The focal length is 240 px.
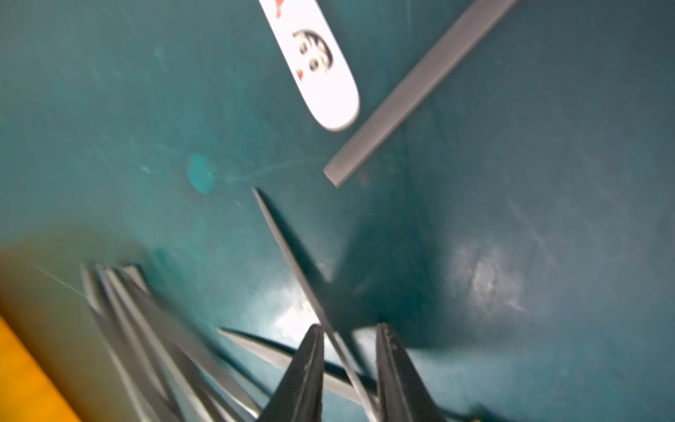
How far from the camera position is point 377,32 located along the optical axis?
3.06 inches

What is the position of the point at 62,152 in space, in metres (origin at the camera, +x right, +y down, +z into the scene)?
(-0.132, -0.025, 0.113)

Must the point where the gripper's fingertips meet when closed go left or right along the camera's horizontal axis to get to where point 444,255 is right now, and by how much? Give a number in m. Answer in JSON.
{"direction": "right", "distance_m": 0.040}

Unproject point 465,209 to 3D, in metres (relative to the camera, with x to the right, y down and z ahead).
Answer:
(0.046, 0.000, 0.084)

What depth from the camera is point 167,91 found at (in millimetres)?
97

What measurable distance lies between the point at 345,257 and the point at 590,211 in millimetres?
84

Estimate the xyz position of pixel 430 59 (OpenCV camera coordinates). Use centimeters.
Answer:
(3.0, -4.5, 7.7)

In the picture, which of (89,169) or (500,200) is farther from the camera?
(89,169)

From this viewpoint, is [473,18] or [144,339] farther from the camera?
[144,339]

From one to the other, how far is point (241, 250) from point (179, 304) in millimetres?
47

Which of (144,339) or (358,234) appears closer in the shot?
(358,234)

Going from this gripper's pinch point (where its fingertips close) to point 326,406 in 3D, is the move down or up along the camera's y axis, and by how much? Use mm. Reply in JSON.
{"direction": "down", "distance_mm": 37}

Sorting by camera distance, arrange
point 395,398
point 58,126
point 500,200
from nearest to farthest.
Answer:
1. point 395,398
2. point 500,200
3. point 58,126

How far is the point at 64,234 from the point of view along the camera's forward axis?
121 mm

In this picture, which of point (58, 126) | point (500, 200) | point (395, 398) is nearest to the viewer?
point (395, 398)

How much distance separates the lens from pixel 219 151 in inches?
3.83

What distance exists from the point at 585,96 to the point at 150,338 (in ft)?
0.660

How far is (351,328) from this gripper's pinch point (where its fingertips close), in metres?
0.009

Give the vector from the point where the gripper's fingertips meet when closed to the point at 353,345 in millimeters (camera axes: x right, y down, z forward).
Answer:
(6, 5, 8)

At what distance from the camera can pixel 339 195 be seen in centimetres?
9.2

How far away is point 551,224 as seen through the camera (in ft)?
0.263

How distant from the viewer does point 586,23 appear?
0.068 meters

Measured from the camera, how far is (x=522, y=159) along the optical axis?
0.078 m

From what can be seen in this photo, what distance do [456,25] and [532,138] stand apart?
4.1 centimetres

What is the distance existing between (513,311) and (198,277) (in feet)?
0.440

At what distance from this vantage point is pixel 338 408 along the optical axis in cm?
11.1

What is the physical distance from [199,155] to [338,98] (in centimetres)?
6.3
